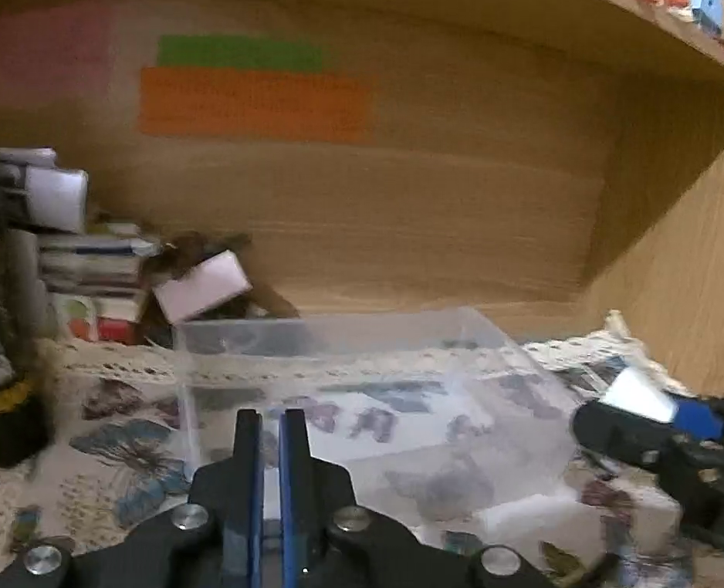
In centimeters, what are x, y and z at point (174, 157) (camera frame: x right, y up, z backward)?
(-16.3, 12.4, -38.9)

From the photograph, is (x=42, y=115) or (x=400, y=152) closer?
(x=42, y=115)

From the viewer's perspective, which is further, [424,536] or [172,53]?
[172,53]

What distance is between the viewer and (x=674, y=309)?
0.431m

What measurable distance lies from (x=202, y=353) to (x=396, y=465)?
0.186m

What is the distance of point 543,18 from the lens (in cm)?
30.7

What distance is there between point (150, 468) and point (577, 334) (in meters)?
0.528

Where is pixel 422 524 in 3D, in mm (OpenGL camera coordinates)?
(43, -145, -277)

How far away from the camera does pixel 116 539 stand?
0.724ft

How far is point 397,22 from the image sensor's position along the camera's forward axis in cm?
39.6

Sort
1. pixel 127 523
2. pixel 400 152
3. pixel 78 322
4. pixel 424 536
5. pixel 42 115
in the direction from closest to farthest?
pixel 127 523, pixel 424 536, pixel 78 322, pixel 42 115, pixel 400 152

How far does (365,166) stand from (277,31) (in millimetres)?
152

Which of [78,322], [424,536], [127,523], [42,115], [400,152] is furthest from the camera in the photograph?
[400,152]

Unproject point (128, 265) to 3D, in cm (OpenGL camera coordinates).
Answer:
(-16.1, 2.1, -30.2)

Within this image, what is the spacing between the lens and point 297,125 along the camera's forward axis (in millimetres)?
411

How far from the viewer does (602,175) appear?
52.7cm

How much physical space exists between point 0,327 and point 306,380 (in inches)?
9.95

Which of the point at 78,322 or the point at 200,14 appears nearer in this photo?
the point at 78,322

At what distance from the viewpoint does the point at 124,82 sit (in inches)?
13.68

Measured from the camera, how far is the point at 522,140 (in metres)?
0.481

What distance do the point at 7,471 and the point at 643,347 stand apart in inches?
23.53

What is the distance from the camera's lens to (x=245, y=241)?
43.1cm
